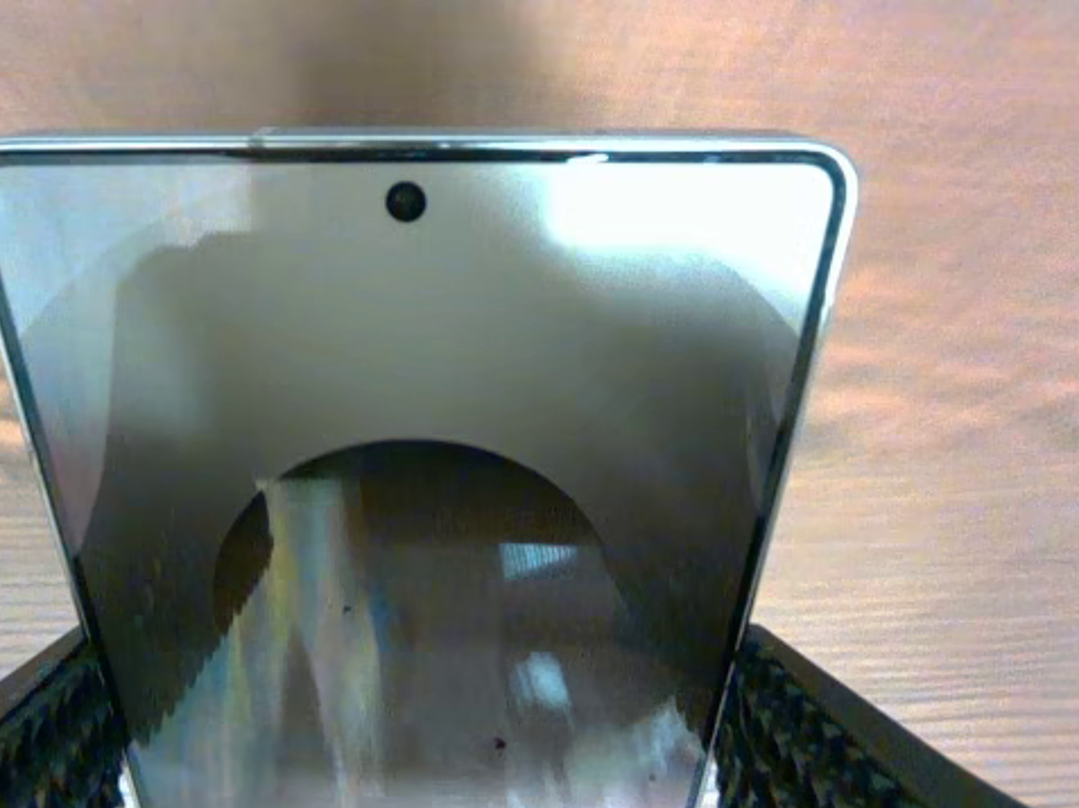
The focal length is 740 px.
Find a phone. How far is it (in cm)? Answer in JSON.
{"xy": [410, 360], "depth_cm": 6.9}
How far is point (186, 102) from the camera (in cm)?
20.4
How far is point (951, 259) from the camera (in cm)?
22.4
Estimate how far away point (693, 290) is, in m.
0.07
